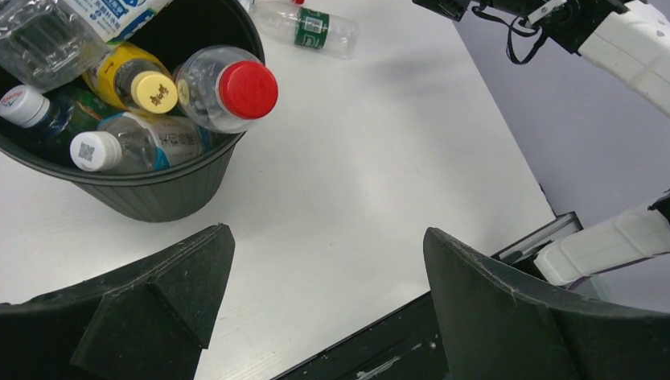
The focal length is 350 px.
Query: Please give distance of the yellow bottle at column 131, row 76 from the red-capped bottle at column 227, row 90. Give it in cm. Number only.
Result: 13.8
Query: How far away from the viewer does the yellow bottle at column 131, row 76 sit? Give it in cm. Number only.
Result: 27.2
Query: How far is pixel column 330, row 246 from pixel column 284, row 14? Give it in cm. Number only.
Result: 43.2
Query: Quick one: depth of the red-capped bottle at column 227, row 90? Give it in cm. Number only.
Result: 18.6
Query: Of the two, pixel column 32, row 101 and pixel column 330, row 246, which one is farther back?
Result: pixel column 330, row 246
